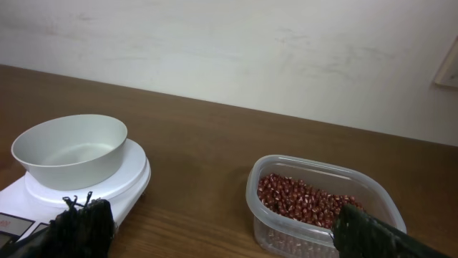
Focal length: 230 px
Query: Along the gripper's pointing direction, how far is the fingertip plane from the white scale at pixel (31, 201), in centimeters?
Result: Along the gripper's pointing direction, the white scale at pixel (31, 201) lies ahead of the fingertips by 13.5 centimeters.
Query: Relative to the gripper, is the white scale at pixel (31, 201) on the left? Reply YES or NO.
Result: YES.
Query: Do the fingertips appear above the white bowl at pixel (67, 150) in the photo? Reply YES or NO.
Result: NO.
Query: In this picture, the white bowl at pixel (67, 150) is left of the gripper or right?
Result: In this image, the white bowl at pixel (67, 150) sits on the gripper's left.
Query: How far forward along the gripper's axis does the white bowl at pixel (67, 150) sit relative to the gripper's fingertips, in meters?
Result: The approach-axis offset between the TCP and the white bowl at pixel (67, 150) is 0.209 meters.
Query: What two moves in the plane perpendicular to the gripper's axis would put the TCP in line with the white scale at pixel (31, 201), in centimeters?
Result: To line the gripper up with the white scale at pixel (31, 201) in its own frame, it should move 23.0 centimeters to the left and 11.8 centimeters down.
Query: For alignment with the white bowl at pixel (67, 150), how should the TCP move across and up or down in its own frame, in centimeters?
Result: The alignment correction needed for the white bowl at pixel (67, 150) in the gripper frame is 22.6 centimeters to the left and 9.1 centimeters down.
